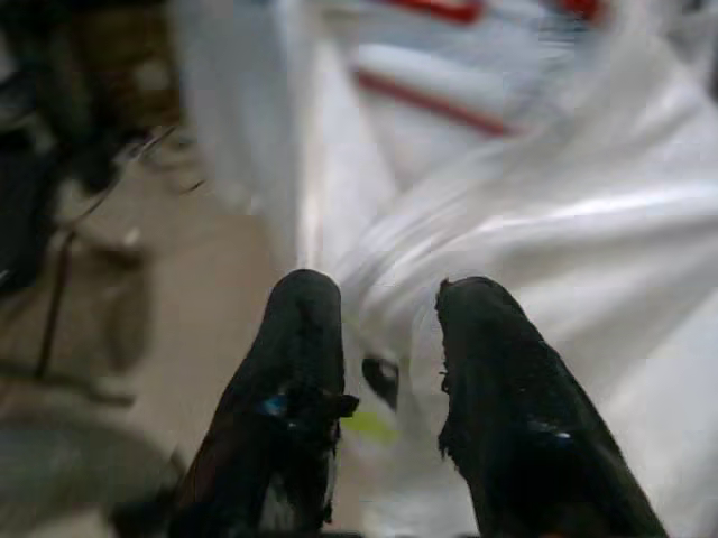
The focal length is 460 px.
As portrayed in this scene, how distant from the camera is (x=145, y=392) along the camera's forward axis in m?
0.88

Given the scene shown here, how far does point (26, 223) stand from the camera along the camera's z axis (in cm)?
87.6

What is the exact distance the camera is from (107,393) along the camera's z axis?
874 mm

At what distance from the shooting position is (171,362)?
900mm

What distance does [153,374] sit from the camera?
0.89m
